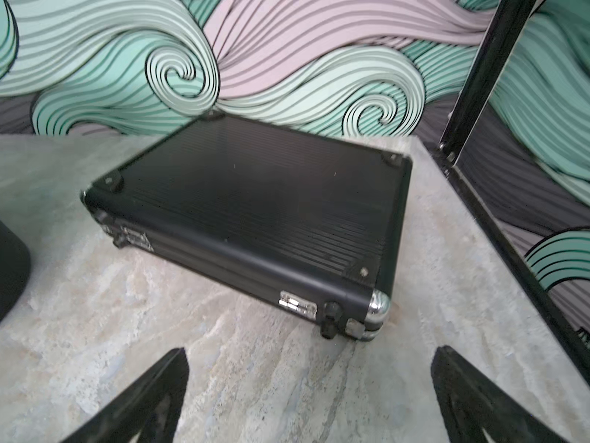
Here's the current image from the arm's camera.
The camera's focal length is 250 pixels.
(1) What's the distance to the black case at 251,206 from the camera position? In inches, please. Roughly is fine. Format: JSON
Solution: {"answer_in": 9}
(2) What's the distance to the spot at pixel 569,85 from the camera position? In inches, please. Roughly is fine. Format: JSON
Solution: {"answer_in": 10}
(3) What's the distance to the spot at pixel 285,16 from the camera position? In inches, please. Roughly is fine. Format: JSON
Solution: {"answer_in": 14}
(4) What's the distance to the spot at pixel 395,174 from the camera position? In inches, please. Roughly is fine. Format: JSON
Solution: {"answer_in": 11}
